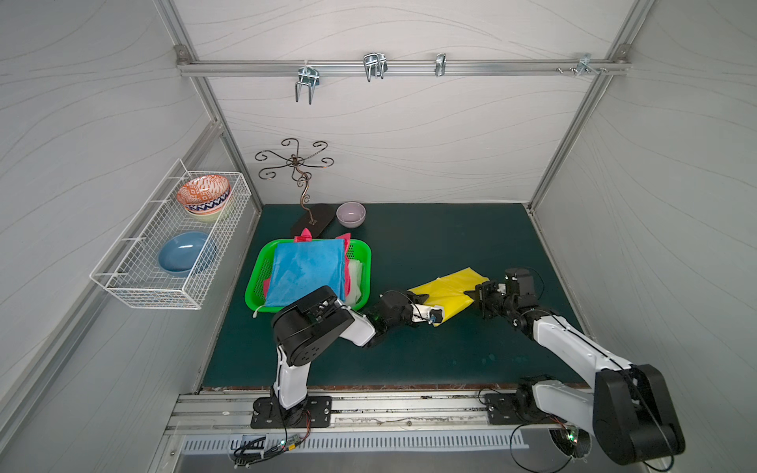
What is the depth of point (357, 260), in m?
1.007
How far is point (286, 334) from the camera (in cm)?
49.7
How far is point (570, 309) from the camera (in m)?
0.945
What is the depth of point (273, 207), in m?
1.225
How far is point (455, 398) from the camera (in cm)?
78.9
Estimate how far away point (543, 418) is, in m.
0.740
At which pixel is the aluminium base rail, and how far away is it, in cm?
(412, 413), 76.2 cm
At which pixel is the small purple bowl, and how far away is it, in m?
(351, 215), 1.161 m
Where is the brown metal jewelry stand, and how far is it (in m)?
(302, 177), 0.985 m
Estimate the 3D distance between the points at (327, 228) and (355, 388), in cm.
59.0
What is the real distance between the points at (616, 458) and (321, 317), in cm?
51.4
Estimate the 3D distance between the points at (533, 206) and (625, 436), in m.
0.974
